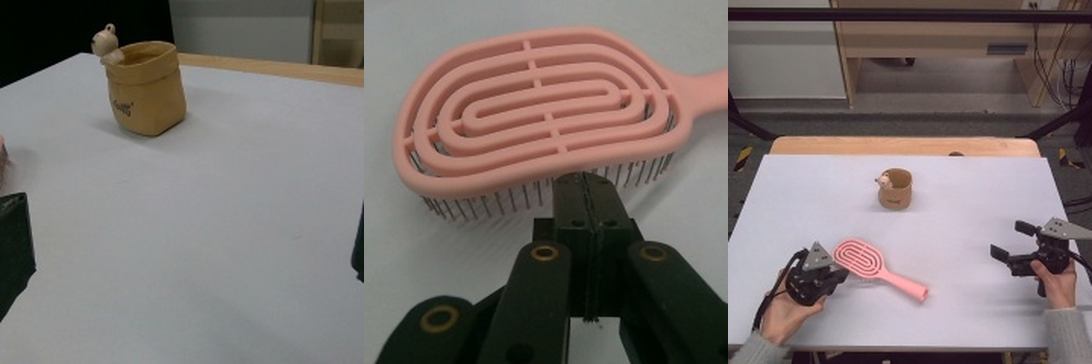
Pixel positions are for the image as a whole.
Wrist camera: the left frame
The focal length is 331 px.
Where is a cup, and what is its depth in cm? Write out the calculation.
Position in the image: (148, 87)
Edge pixels: (108, 88), (178, 65)
Size in the image = sqrt((178 - 108)^2 + (88 - 65)^2) = 74 px
Real size: about 7.4 cm
Distance from the camera = focal length * real size / size in the image = 331 * 7.4 / 74 = 33.1 cm
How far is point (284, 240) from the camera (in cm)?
20.5
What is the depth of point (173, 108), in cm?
33.6
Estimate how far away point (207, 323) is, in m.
0.17
